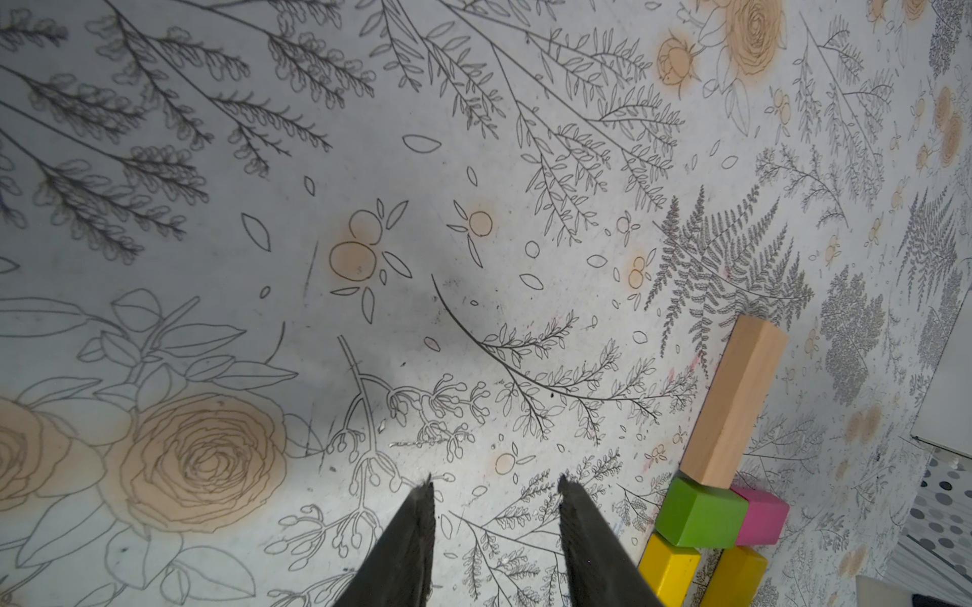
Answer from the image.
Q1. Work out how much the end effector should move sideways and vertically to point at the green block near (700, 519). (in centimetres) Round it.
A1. 11 centimetres right; 9 centimetres down

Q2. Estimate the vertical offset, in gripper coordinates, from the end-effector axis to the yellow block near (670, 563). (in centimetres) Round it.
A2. 11 centimetres down

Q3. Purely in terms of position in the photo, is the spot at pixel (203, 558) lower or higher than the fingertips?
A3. lower

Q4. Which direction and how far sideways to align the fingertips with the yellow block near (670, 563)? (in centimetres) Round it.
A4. 10 centimetres right

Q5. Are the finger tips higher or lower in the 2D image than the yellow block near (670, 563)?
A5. higher

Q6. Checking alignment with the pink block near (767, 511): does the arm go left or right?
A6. right

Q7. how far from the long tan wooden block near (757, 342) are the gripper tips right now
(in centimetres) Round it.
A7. 16 centimetres

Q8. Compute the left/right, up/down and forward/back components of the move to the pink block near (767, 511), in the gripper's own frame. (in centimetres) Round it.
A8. 18 centimetres right; 12 centimetres down; 8 centimetres forward

